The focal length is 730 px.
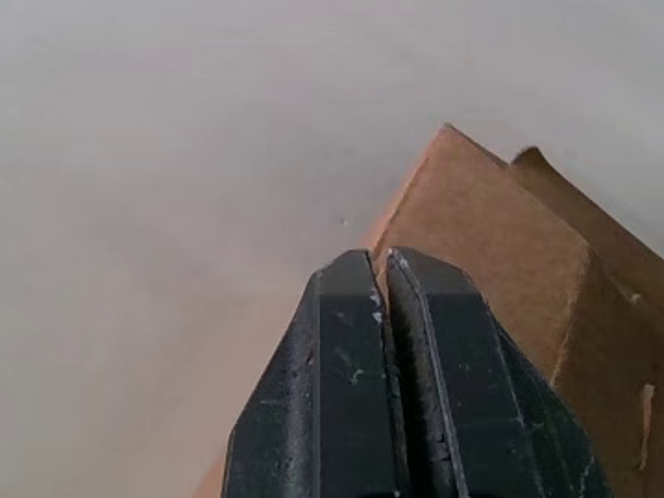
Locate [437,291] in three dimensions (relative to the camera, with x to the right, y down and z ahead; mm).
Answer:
(11, 4, 77)

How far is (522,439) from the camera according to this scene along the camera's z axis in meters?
0.062

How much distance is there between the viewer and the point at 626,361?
0.420 feet

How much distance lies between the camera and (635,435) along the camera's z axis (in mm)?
123

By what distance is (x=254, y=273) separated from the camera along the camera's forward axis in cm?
17.0

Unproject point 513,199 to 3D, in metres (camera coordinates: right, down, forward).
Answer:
(0.033, -0.009, 0.134)

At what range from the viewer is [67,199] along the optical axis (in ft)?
0.528

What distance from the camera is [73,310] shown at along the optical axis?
0.145 metres

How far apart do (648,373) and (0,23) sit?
17.4 cm

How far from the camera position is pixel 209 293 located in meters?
0.161

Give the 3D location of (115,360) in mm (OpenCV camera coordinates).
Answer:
(-42, 21, 143)

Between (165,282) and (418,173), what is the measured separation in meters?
0.062

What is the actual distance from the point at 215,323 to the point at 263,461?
0.097 m

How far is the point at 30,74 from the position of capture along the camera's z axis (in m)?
0.180

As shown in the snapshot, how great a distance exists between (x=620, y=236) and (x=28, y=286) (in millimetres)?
122

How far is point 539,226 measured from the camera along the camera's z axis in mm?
130

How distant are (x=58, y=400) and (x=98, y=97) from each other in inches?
3.34

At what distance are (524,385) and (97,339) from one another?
3.87 inches
